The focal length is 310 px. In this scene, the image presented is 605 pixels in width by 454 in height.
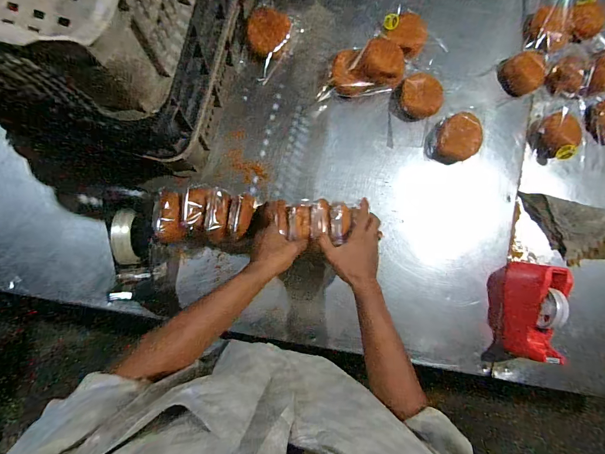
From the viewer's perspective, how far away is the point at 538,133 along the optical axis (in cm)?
72.6

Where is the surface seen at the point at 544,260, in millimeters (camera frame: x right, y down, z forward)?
(563, 78, 705)

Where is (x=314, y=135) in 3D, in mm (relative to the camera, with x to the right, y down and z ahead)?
(27, -203, 682)

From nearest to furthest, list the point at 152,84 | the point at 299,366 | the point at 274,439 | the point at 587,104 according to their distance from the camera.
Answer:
the point at 274,439
the point at 152,84
the point at 299,366
the point at 587,104

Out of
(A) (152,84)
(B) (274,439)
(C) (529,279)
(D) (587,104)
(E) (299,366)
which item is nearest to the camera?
(B) (274,439)

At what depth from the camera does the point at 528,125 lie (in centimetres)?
73.8

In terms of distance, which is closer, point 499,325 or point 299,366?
point 299,366

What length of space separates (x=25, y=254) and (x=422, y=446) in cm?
74.4

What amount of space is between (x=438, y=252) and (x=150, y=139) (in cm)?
59.5

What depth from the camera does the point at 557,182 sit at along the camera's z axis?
2.364 feet

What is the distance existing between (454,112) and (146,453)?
77.4 cm

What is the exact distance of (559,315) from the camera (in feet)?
1.90

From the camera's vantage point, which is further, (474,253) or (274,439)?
(474,253)

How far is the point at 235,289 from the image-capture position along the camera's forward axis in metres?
0.47

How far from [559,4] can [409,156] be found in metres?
0.51

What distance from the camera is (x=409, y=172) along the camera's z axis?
687 mm

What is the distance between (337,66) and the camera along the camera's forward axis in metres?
0.65

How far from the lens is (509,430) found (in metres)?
0.50

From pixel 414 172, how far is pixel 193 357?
56.5cm

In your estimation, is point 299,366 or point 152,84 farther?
point 299,366

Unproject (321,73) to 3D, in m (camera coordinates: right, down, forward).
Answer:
(0.043, -0.340, 0.685)

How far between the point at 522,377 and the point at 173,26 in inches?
34.47

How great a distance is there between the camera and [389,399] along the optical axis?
1.482 ft
